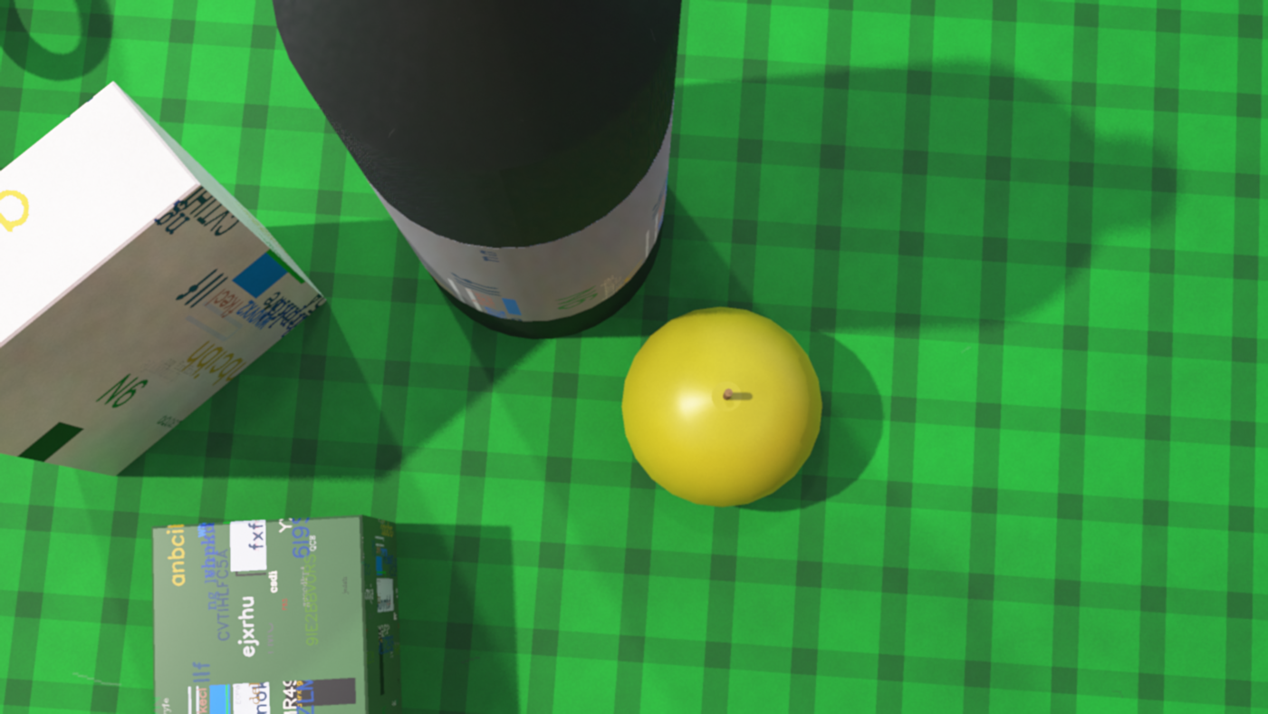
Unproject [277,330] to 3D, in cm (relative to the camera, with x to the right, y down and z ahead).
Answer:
(-12.3, -0.9, 55.0)

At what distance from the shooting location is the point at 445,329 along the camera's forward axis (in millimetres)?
563

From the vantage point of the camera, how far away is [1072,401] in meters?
0.56

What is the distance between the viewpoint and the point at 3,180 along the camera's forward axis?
0.40m

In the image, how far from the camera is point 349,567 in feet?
1.58

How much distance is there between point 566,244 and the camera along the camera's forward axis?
0.42 metres

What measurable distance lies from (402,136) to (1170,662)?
35.3 centimetres

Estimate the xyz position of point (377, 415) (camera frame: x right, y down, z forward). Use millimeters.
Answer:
(-90, 21, 559)

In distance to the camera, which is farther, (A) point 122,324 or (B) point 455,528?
(B) point 455,528

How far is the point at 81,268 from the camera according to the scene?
0.40 m

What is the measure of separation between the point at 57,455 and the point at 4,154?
0.14 m

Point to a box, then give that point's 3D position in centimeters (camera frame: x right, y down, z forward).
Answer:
(126,289), at (-13.4, -1.8, 42.1)

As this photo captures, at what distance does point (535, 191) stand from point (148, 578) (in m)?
0.27

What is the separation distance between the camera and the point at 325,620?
47.9 cm

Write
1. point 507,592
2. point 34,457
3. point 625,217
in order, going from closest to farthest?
1. point 625,217
2. point 34,457
3. point 507,592

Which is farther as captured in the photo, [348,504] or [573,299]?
[348,504]

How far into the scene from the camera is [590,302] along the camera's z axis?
1.683 ft

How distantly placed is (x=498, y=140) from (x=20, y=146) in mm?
315
